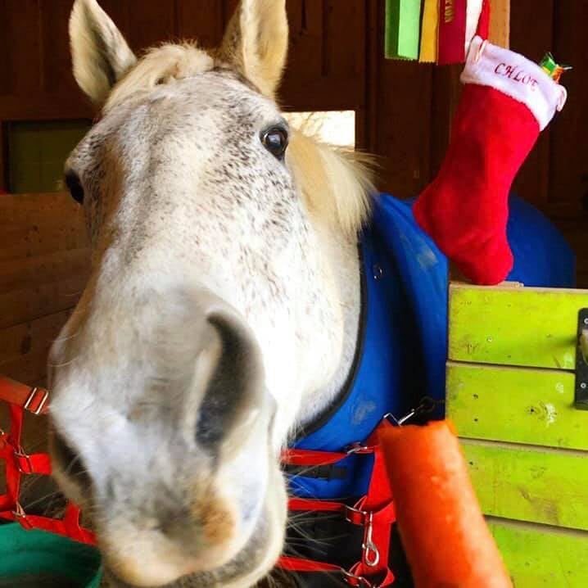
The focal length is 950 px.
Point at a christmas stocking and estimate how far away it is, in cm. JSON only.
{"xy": [486, 159], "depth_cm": 172.9}
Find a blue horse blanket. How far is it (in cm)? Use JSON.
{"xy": [412, 329], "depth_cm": 202.1}
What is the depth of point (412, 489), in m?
1.552
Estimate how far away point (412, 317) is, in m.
2.007
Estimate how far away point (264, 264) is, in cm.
160.6
